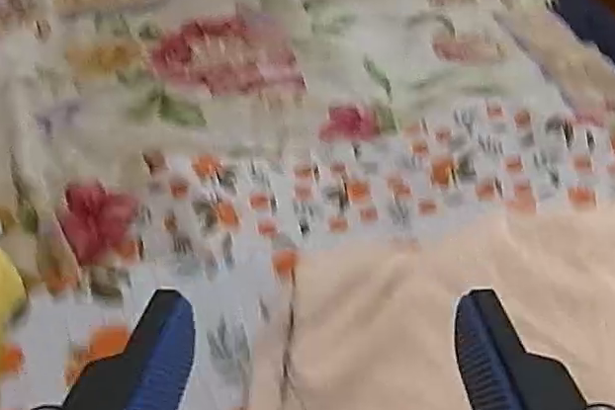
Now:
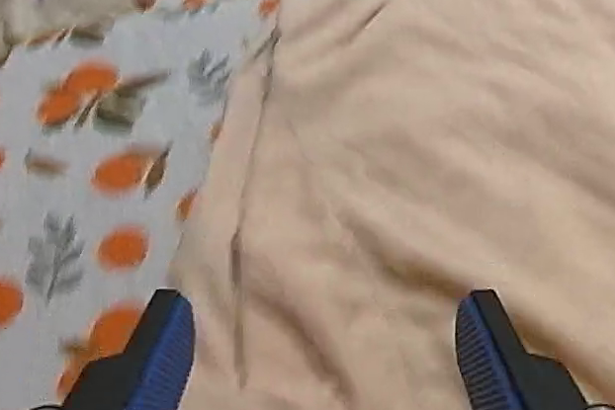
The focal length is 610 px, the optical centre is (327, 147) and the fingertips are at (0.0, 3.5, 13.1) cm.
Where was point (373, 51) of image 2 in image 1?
[387, 336]
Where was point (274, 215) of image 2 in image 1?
out of view
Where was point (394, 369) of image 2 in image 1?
out of view
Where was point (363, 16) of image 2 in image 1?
[377, 292]
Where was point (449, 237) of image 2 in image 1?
out of view
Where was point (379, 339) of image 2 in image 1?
out of view
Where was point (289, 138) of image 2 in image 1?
out of view
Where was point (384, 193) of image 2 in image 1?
out of view
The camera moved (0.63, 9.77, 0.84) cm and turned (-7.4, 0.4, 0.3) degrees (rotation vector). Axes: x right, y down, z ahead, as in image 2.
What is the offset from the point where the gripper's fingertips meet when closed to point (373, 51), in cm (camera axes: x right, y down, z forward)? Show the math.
In image 1: (387, 336)
Lens distortion: small
With the camera's turn undone = (387, 336) rotated by (7.4, -0.4, -0.3) degrees = (382, 252)
Parallax in y = 252 − 51 = 201 px
Pixels from centre = 252 − 147 = 105 px
Depth = (focal length × move down − pixels from centre × move ahead) ÷ parallax = (610 × 9.77 − 105 × 0.84) ÷ 201 = (5959.7 − 88.2) ÷ 201 = 5871.5 ÷ 201 = 29.2 cm
Right of the camera = (x − centre x) × depth ÷ focal length = (373 − 327) × 29.2 ÷ 610 = 2.2 cm
Down from the camera = (y − centre y) × depth ÷ focal length = (51 − 147) × 29.2 ÷ 610 = -4.6 cm
Offset = (right, down, depth) − fingertips = (2.2, -4.6, 29.2) − (0.0, 3.5, 13.1) = (2.2, -8.1, 16.1) cm
If I closed now, would that point be between the fingertips? no
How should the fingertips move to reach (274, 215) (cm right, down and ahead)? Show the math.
In image 1: out of view, so can't triangulate
Depth by eye ≈ 22.7 cm
Right of the camera = (x − centre x) × depth ÷ focal length = (274 − 327) × 22.7 ÷ 610 = -2.0 cm
Down from the camera = (y − centre y) × depth ÷ focal length = (215 − 147) × 22.7 ÷ 610 = 2.5 cm
Offset = (right, down, depth) − fingertips = (-2.0, 2.5, 22.7) − (0.0, 3.5, 13.1) = (-2.0, -1.0, 9.6) cm
If I closed now, would that point be between the fingertips? no
